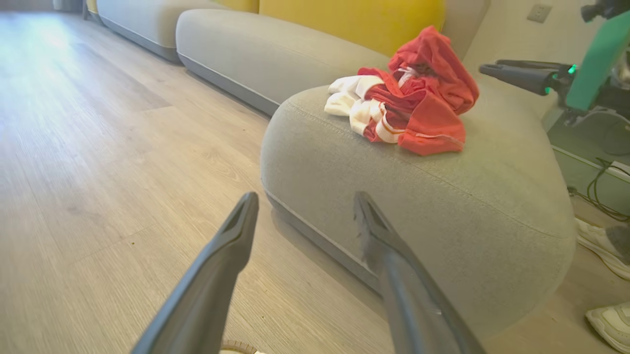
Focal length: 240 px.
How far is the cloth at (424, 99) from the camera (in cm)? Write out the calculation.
Actual size ≈ 19.6 cm
Edges: (363, 136), (469, 74)
Apparent size = sqrt((469 - 363)^2 + (136 - 74)^2) = 123 px
Distance from the camera = focal length * actual size / apparent size = 240 * 19.6 / 123 = 38.2 cm
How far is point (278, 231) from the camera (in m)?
0.642
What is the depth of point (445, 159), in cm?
36.7
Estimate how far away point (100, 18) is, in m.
1.978
